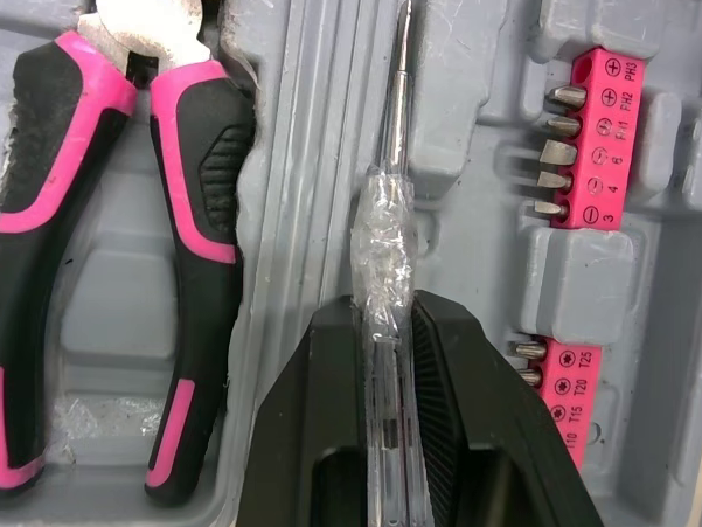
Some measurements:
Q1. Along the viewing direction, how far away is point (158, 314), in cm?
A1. 11.4 centimeters

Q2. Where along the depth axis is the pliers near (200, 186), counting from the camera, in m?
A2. 0.102 meters

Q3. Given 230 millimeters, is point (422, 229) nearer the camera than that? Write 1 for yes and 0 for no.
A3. 1

